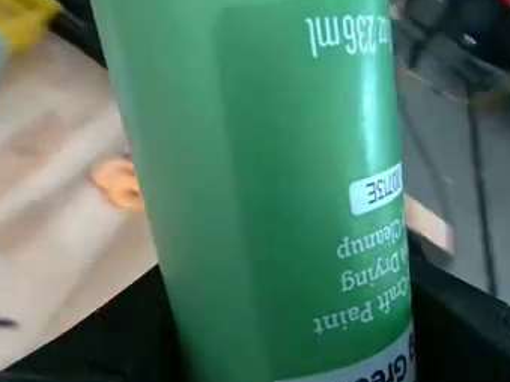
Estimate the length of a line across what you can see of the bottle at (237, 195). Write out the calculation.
True size ≈ 4.0 cm
Edge pixels: (146, 203), (402, 182)
Apparent size = √((402 - 146)² + (203 - 182)²) = 257 px
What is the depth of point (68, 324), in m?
0.381
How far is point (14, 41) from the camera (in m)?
0.491
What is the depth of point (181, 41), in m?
0.065
